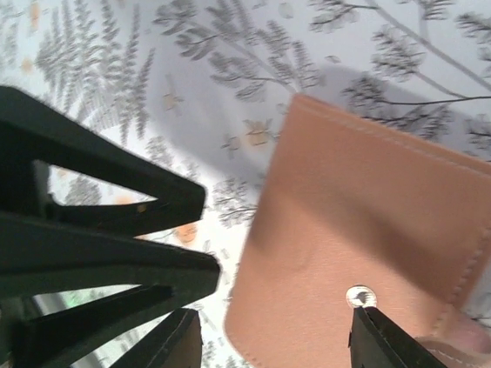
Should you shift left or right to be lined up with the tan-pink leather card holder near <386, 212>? Going by the photo, right.
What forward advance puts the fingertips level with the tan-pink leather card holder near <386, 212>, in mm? 29 millimeters along the approach axis.
